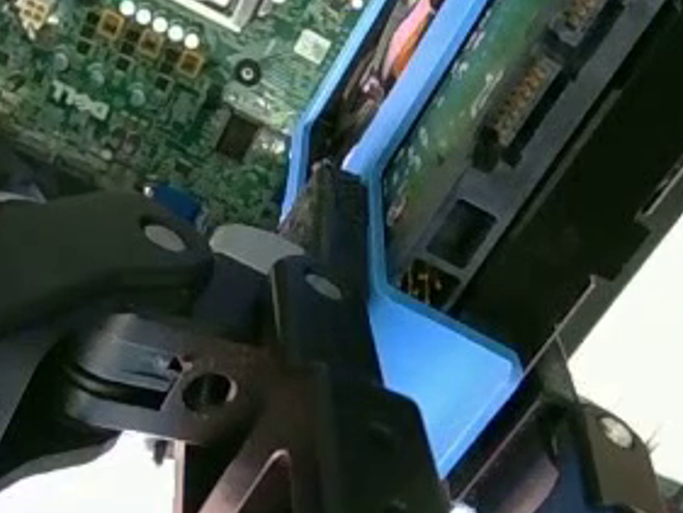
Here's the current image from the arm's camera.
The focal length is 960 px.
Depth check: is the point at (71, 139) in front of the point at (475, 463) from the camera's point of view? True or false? false
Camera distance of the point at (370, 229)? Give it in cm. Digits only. 14.0
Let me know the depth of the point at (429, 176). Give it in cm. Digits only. 13.9
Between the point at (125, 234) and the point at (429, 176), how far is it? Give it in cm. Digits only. 5.0
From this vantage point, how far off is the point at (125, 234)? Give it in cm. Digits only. 10.6
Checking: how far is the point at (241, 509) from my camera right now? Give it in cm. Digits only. 9.5
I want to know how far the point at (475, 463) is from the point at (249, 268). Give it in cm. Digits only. 4.3
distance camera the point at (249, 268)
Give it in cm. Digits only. 12.1
